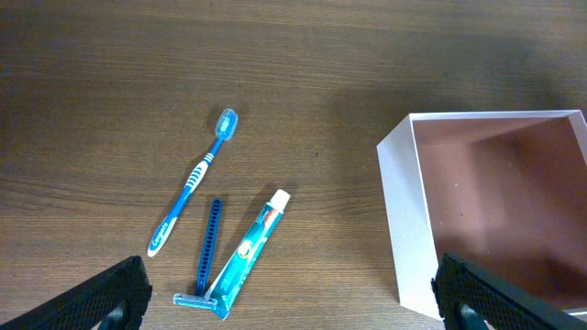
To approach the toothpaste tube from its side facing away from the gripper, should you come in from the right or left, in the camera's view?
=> left
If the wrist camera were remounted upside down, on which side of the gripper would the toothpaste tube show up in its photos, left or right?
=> right
